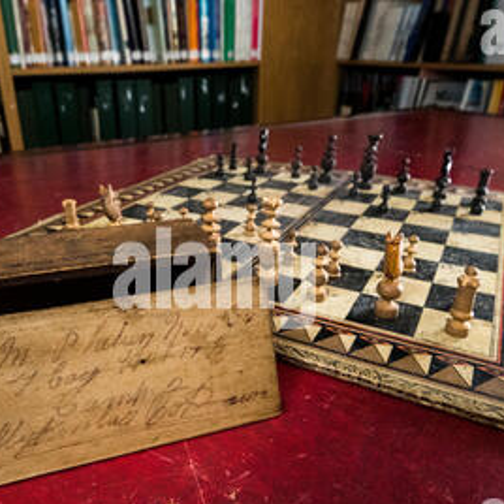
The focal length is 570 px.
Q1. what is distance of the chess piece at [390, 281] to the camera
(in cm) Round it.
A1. 51 centimetres, roughly.

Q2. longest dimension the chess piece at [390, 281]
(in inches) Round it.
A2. My estimate is 3 inches.

